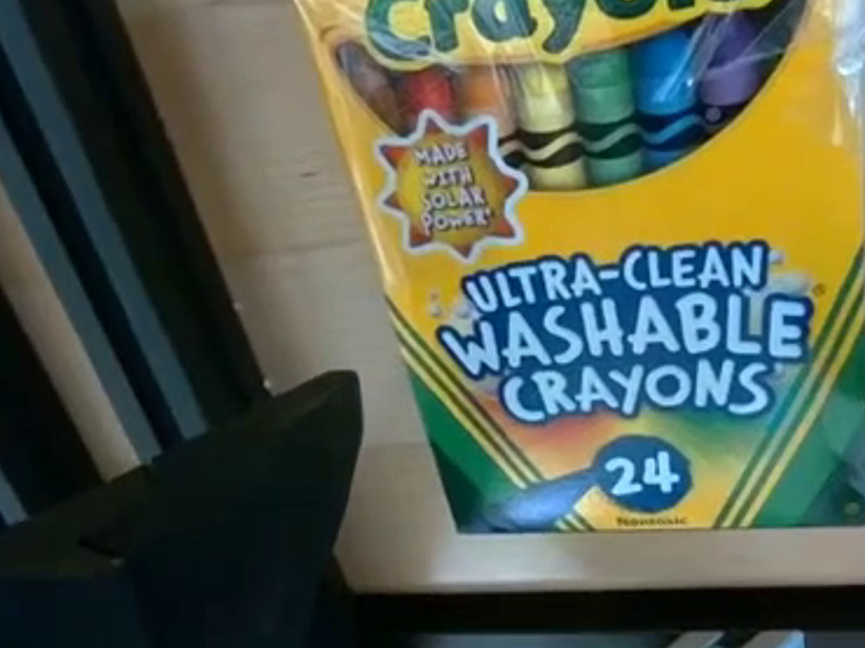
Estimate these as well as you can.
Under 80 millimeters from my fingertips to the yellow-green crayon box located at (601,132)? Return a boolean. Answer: true
